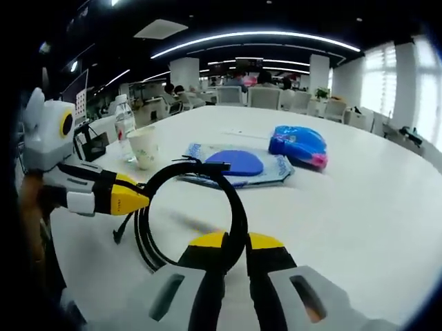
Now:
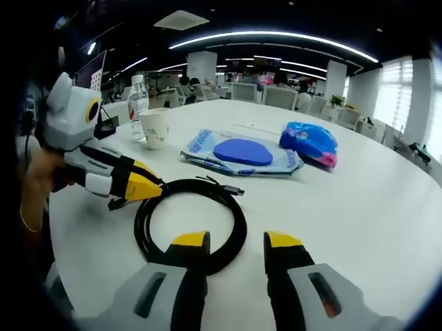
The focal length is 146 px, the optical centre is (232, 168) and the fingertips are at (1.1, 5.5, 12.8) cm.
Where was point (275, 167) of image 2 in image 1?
[267, 176]
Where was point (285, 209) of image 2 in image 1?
[280, 217]
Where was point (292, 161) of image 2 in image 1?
[283, 168]
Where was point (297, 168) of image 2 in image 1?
[288, 175]
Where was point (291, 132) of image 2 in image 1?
[279, 138]
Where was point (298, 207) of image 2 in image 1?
[292, 213]
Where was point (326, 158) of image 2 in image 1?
[316, 160]
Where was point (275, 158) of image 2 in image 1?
[266, 167]
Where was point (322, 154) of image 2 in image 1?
[312, 156]
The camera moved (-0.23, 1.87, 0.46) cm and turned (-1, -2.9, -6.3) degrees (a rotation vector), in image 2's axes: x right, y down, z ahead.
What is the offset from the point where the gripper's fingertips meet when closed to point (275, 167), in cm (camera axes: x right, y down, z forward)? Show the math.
In image 1: (267, 176)
Lens distortion: small
With the camera's turn undone = (267, 176) rotated by (1, 2.9, 6.3) degrees = (274, 178)
Parallax in y = 178 − 167 = 11 px
Pixels from centre = 178 − 168 = 10 px
Depth = (focal length × move down − pixels from centre × move ahead) ÷ parallax = (146 × 1.87 − 10 × 0.46) ÷ 11 = (273.02 − 4.6) ÷ 11 = 268.42 ÷ 11 = 24.4 cm
Right of the camera ≈ 7.4 cm
Down from the camera ≈ 0.0 cm
Offset = (right, down, depth) − fingertips = (7.4, 0.0, 24.4) − (1.1, 5.5, 12.8) = (6.3, -5.5, 11.6) cm
Between the fingers? no
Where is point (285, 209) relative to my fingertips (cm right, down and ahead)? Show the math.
In image 1: (280, 217)
Lens distortion: too large to triangulate
Estimated depth ≈ 18.3 cm
Right of the camera ≈ 7.2 cm
Down from the camera ≈ 5.6 cm
Offset = (right, down, depth) − fingertips = (7.2, 5.6, 18.3) − (1.1, 5.5, 12.8) = (6.1, 0.1, 5.5) cm
Between the fingers? no
